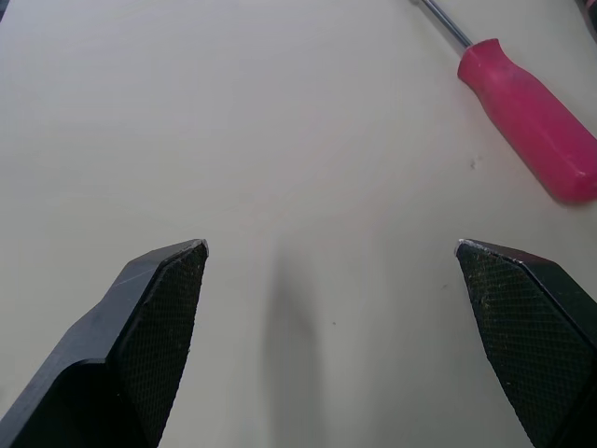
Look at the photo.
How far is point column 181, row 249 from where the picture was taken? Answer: Approximately 8.5 cm
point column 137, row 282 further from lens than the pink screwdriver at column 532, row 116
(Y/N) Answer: N
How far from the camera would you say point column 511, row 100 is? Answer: Approximately 15.2 cm
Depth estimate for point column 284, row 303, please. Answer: Approximately 13.3 cm
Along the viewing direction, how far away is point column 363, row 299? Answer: Approximately 13.1 cm
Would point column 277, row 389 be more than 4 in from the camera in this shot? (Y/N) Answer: Y
